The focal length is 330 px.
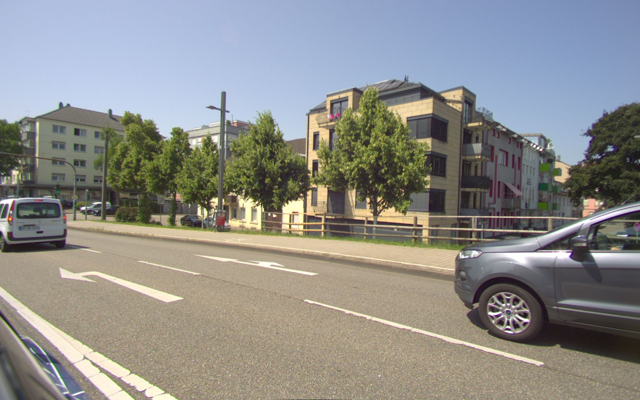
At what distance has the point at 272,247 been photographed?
11.7 m

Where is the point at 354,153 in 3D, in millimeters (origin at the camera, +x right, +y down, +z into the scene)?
(1832, -2034, 15418)

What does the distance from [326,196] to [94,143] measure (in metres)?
56.5

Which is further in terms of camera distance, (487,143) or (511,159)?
(511,159)

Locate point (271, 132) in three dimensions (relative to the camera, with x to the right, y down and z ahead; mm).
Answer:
(-2676, -3941, 20404)

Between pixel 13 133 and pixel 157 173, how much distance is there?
43.9 metres

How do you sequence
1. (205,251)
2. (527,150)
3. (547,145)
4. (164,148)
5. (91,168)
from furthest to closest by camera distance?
1. (91,168)
2. (547,145)
3. (527,150)
4. (164,148)
5. (205,251)

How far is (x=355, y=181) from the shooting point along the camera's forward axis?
13893 mm

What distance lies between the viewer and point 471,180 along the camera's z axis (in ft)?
90.6

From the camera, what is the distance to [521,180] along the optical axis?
136 feet

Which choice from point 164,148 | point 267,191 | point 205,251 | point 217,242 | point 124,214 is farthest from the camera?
point 124,214

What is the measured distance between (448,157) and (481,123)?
4.26 m

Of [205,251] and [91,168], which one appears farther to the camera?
[91,168]

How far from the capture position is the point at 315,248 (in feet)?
36.5

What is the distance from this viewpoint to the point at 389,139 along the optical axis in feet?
43.9

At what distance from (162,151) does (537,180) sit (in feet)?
162

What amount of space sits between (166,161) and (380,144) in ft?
76.3

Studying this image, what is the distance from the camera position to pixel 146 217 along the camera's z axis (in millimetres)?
36073

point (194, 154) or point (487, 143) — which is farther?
point (487, 143)

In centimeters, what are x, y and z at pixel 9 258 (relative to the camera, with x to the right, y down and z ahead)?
(-889, 169, 968)

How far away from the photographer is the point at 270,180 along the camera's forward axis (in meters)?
19.0

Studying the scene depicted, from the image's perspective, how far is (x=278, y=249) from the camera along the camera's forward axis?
11.2m

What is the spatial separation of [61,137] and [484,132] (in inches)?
2727
